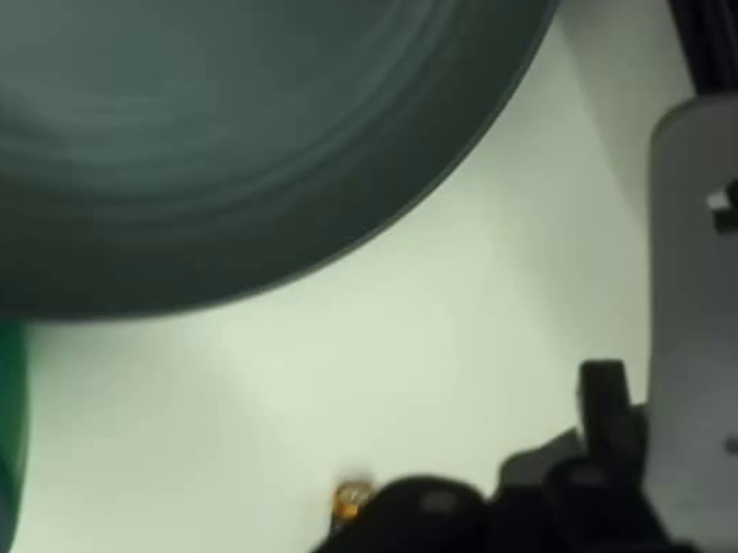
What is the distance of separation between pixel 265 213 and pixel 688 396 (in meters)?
0.187

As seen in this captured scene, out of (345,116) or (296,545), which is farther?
(296,545)

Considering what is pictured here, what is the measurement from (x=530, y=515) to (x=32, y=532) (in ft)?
0.934

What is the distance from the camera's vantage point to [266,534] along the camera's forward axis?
0.377 metres

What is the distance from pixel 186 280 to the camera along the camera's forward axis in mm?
308

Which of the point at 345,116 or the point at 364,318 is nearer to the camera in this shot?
the point at 345,116

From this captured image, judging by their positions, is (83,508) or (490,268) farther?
(83,508)

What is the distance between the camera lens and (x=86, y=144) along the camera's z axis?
0.311m

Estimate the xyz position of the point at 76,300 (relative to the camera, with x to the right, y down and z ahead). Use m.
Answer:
(-0.079, 0.007, 0.300)

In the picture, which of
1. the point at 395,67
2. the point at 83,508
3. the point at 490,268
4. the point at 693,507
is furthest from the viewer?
the point at 83,508

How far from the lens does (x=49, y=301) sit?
0.975 feet

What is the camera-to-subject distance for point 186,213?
0.317m

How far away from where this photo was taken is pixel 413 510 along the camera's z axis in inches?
4.59

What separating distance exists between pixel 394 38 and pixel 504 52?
0.038m

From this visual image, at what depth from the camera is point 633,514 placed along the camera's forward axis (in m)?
0.113

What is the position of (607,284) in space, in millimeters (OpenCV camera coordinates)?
(81, 3, 343)

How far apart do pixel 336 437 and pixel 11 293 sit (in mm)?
119

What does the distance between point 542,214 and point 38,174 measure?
15.0 cm

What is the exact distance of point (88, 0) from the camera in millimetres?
294

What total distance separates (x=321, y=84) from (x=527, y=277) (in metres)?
0.093

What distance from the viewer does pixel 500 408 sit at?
14.23 inches

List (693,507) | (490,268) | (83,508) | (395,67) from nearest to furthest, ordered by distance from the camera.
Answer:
(693,507), (395,67), (490,268), (83,508)

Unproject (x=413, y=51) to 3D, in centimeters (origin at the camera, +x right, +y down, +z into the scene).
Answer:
(1.3, -6.5, 29.7)
